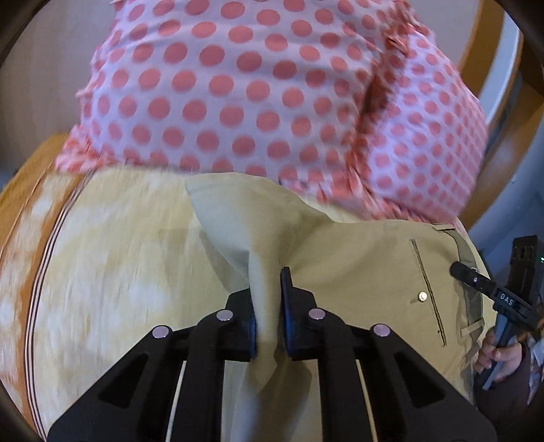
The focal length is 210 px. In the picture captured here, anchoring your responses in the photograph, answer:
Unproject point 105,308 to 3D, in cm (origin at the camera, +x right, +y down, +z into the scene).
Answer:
(-13.9, 7.4, 12.3)

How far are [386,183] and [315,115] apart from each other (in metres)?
0.196

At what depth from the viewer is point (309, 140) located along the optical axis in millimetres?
268

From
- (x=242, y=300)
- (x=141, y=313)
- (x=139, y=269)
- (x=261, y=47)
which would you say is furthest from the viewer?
(x=261, y=47)

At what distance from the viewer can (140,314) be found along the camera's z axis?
0.134 metres

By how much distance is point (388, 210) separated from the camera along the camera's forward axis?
345 millimetres

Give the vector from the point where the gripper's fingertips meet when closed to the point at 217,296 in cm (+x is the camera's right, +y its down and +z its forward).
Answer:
(-4.7, 3.1, 3.9)

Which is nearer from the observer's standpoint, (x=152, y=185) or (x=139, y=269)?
(x=139, y=269)

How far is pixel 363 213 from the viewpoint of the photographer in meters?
0.309

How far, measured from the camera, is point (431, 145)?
0.289 m

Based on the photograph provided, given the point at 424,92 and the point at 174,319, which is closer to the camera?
the point at 174,319

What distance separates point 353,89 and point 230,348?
33.4cm

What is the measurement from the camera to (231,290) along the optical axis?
177 mm

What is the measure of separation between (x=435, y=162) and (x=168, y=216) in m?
0.451

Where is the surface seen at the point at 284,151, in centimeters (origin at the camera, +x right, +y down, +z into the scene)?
(1.7, -9.1, 26.6)

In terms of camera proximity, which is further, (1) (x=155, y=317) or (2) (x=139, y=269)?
(2) (x=139, y=269)

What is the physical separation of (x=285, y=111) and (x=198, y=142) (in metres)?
0.115

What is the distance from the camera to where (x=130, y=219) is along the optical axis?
188 mm

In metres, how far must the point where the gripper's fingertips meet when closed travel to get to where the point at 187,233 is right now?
0.114

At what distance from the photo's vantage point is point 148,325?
0.131 metres

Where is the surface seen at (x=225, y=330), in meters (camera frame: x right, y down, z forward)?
(-0.018, 0.042, 0.072)

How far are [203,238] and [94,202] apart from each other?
14.8cm

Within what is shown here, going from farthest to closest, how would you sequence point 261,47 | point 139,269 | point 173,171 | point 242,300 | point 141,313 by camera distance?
point 173,171 → point 261,47 → point 139,269 → point 141,313 → point 242,300

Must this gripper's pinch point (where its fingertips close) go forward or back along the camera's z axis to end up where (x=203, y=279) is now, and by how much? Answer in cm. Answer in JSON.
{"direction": "forward", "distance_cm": 4.5}

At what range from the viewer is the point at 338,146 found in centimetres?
29.3

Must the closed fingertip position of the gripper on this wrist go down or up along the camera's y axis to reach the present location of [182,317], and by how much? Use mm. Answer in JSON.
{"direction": "down", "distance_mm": 43}

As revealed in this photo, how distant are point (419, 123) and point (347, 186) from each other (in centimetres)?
19.7
